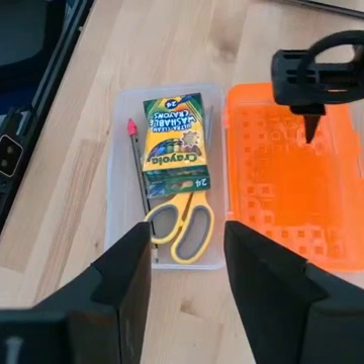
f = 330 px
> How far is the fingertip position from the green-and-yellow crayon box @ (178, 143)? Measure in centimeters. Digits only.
26.6
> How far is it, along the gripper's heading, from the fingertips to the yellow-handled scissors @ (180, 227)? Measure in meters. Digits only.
0.233
